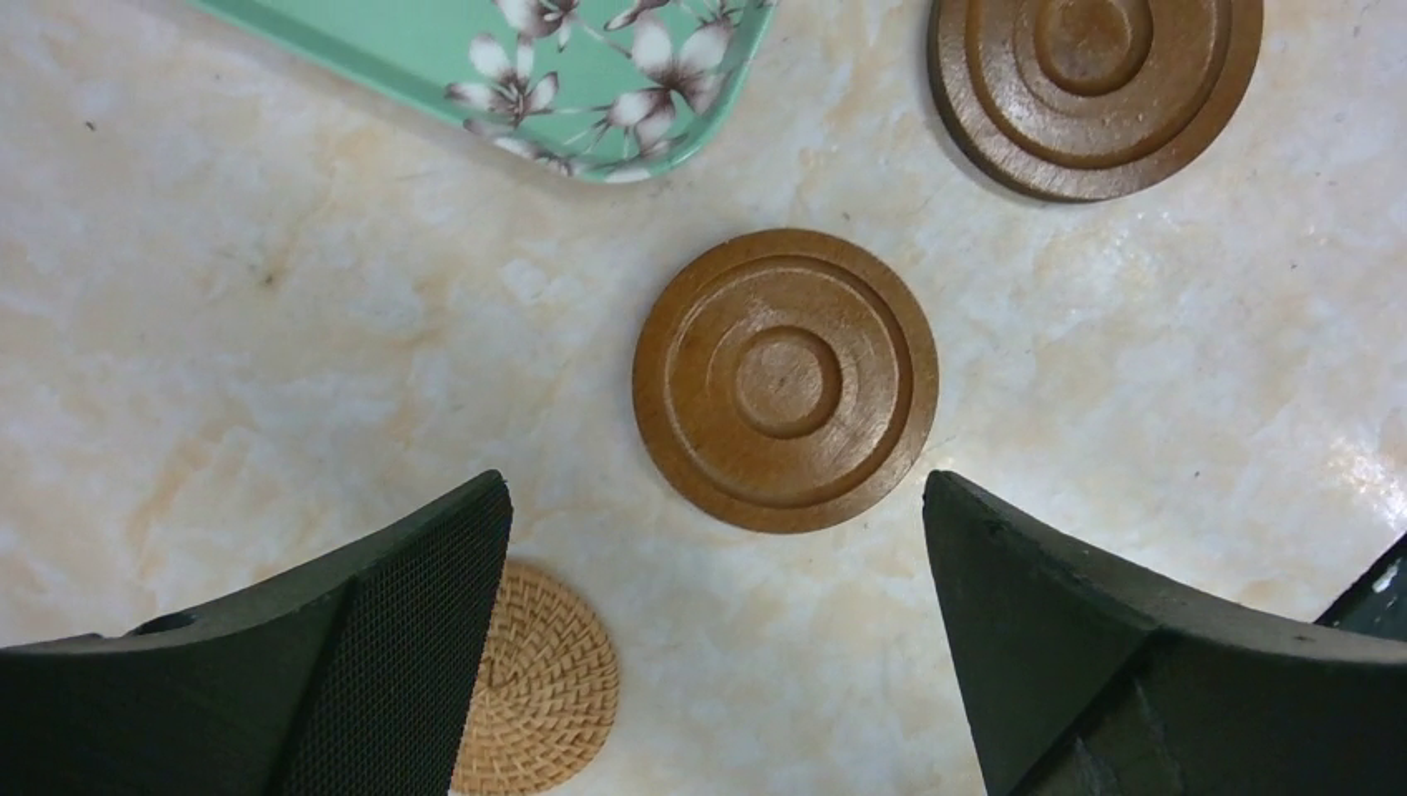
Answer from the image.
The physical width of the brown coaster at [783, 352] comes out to 10.8 cm.
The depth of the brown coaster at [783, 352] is 25.8 cm.
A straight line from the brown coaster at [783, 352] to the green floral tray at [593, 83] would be 11.5 cm long.
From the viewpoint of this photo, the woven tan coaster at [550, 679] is 28.0 cm away.
